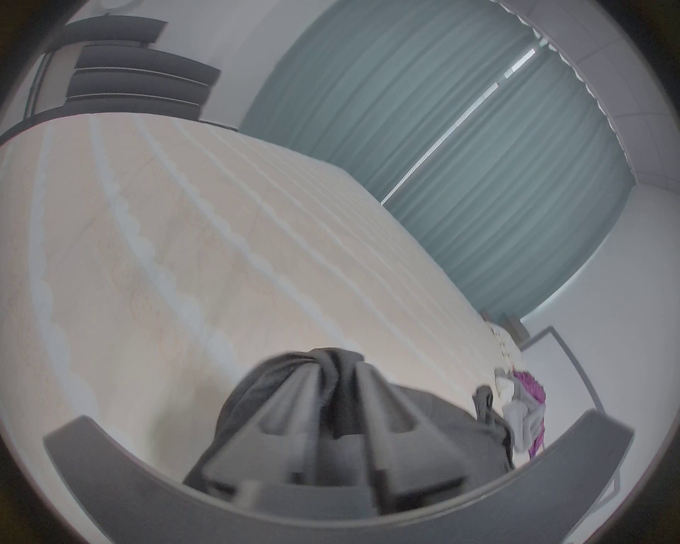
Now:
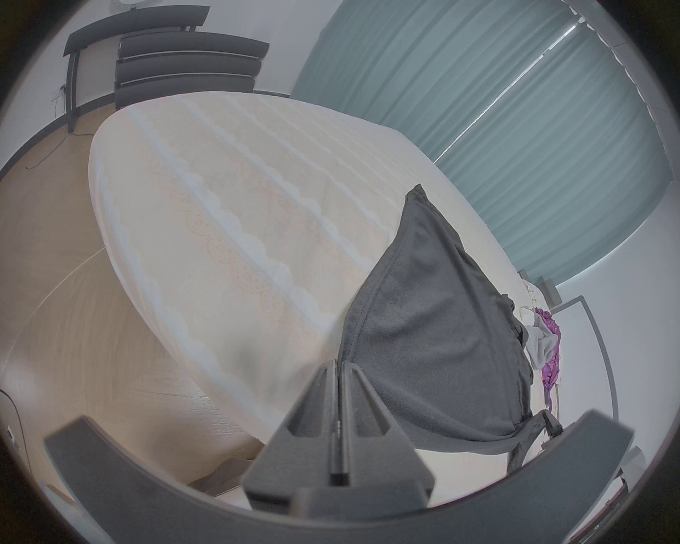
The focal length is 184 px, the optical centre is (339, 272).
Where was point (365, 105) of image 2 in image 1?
[314, 140]
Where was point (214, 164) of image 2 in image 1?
out of view
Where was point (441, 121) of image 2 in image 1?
[393, 157]
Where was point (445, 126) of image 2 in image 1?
[396, 162]
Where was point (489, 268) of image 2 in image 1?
[458, 348]
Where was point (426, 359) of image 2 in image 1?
out of view
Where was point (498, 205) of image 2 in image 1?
[455, 244]
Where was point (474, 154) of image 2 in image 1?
[428, 190]
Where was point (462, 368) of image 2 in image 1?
out of view
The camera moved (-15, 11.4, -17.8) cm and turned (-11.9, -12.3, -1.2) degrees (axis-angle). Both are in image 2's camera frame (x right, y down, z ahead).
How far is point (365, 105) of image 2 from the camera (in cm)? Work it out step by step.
Same point in image 1: (314, 140)
Lens distortion: too large to triangulate
Depth by eye: about 126.3 cm
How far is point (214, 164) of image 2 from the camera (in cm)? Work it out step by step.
Same point in image 1: out of view, so can't triangulate
Depth by eye: about 14.4 cm
